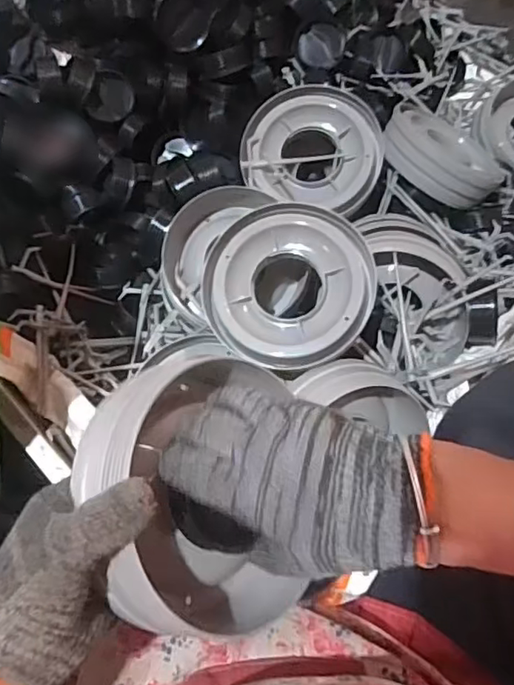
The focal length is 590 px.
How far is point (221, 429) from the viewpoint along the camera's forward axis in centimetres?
30.2

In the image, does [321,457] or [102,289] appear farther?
[102,289]

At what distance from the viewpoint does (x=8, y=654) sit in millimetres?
273

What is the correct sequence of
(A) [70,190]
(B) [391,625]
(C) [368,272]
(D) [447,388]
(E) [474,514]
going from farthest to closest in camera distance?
(A) [70,190] > (D) [447,388] > (C) [368,272] > (B) [391,625] > (E) [474,514]

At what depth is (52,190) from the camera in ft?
2.377

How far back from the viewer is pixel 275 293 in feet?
2.076

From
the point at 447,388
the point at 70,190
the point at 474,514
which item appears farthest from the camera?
the point at 70,190

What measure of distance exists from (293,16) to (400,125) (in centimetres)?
20.7

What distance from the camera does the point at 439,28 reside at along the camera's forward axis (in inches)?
35.47

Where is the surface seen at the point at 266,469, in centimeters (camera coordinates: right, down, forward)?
(0.5, 6.2, 28.9)

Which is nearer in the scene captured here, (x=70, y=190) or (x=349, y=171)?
(x=349, y=171)

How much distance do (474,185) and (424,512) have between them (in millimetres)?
550

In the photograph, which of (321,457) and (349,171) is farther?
(349,171)

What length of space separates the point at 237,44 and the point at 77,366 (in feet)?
1.441

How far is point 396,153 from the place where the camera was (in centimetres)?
71.4

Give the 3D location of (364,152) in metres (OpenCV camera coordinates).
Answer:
(0.120, -0.212, 0.648)

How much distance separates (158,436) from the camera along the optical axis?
35.5cm

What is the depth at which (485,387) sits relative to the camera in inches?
21.50

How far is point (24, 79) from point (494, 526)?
73.8 cm

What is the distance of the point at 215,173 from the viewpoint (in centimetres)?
64.5

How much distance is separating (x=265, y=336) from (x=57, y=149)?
1.273 ft

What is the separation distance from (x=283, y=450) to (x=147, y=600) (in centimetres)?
10.2

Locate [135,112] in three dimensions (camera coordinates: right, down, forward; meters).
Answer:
(-0.156, -0.298, 0.741)
